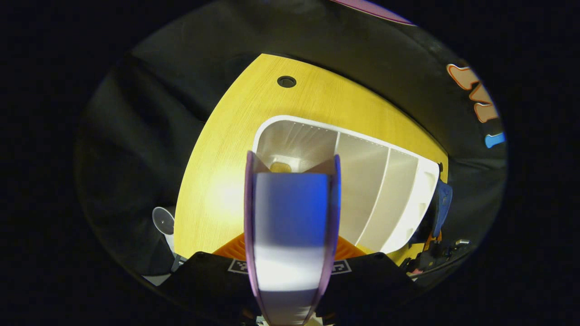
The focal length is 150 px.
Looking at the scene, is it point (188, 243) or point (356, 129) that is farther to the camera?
point (356, 129)

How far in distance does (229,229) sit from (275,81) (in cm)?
44.7

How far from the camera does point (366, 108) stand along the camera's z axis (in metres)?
0.382

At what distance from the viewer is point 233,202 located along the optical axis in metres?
0.292

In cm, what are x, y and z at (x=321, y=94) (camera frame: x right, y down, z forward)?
(8.8, -23.5, 35.7)

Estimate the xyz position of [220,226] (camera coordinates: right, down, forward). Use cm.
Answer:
(-16.0, 15.3, 28.1)

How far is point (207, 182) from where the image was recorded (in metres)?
0.284

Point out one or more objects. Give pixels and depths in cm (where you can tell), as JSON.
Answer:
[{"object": "bag", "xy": [441, 203]}, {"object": "white bookshelf", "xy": [385, 190]}, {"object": "book", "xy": [290, 203]}, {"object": "yellow table", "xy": [218, 180], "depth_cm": 28.9}]

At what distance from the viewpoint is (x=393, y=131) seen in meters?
0.399

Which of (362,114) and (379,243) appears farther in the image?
(362,114)

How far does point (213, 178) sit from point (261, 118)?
191mm

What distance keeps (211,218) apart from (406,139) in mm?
687

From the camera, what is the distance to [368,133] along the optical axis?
1.243 ft

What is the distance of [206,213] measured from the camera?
10.91 inches

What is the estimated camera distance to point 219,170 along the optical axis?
0.958 feet

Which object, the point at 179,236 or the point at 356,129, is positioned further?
the point at 356,129

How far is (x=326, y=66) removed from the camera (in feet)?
1.113

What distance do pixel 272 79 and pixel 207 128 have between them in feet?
0.753
